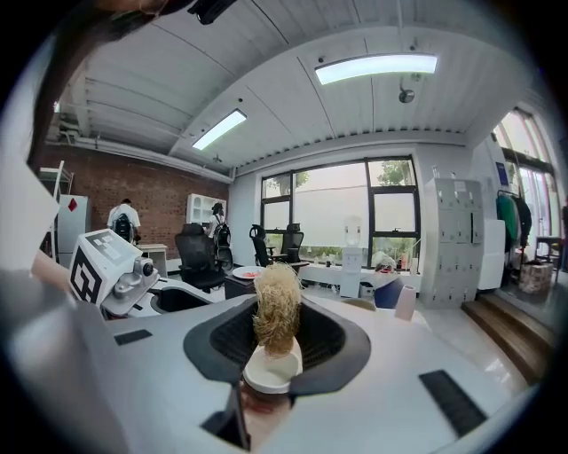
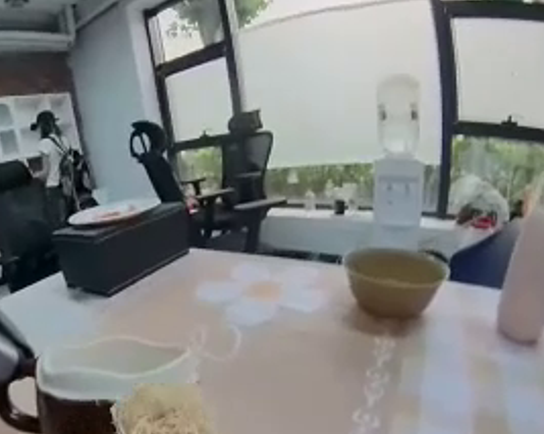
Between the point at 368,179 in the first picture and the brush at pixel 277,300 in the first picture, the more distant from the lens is the point at 368,179 in the first picture.
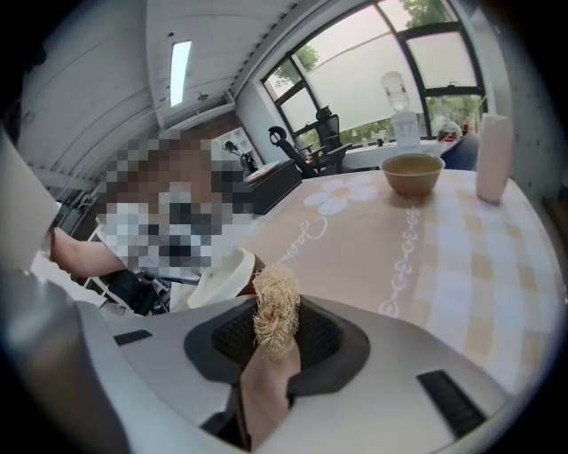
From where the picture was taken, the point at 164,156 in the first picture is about 207 cm away.
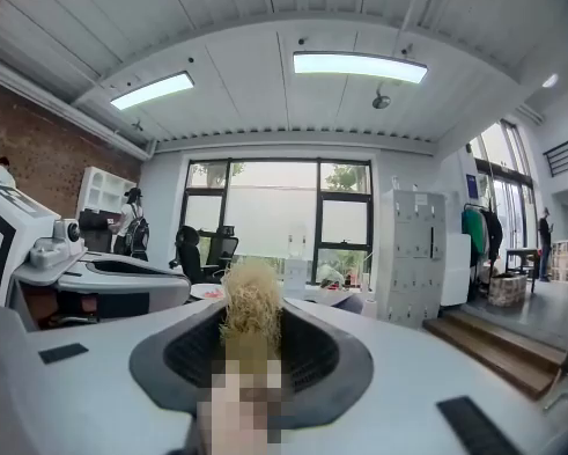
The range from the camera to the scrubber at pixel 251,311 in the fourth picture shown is 8 cm.
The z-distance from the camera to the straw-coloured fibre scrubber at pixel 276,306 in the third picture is 8 cm.
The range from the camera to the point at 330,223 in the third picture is 23 cm.
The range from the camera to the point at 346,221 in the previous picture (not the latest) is 21 cm.
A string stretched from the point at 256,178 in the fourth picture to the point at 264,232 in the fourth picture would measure 104 cm.
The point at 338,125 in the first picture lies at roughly 187 cm from the camera.
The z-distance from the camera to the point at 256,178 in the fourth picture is 310 cm.
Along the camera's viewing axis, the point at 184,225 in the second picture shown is 55 cm out.
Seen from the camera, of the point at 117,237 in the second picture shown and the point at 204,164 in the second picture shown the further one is the point at 204,164 in the second picture shown.
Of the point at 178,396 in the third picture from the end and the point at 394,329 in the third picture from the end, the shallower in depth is the point at 178,396 in the third picture from the end.
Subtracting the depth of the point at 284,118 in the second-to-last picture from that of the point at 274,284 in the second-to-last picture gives -241 cm.
